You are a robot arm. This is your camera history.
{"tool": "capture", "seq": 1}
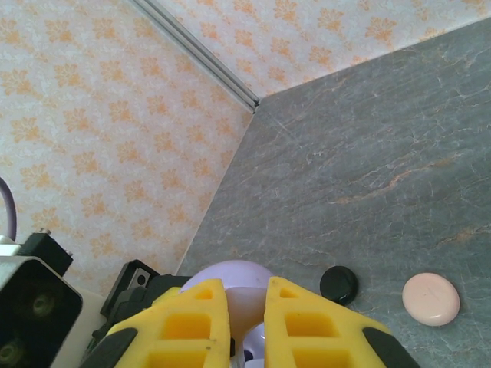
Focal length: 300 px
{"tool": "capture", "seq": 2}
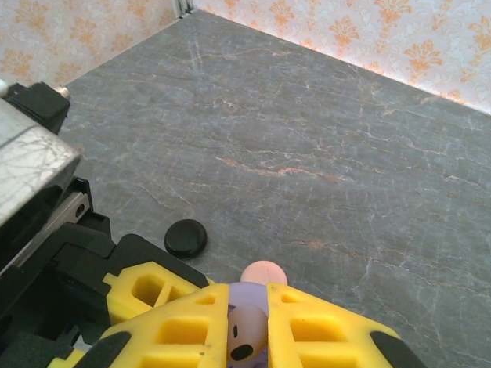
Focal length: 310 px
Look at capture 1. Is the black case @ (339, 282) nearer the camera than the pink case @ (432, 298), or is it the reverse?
pink case

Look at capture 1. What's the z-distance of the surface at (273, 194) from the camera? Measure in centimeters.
58.4

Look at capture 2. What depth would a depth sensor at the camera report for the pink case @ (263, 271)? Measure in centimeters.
31.8

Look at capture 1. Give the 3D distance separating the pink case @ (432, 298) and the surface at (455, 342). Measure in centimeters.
4.0

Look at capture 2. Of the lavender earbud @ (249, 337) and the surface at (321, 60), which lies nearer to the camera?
lavender earbud @ (249, 337)

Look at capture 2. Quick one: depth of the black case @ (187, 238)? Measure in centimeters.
34.7

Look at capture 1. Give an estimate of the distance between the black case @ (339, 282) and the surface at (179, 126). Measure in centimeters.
58.6

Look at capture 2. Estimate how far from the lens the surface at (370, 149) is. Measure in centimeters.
43.0

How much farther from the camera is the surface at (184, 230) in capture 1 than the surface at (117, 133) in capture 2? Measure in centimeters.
31.1

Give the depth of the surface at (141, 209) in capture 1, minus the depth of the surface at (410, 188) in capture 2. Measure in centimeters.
34.6

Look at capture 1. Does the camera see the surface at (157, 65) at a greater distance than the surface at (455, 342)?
Yep.

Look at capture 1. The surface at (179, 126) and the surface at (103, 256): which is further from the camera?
surface at (179, 126)

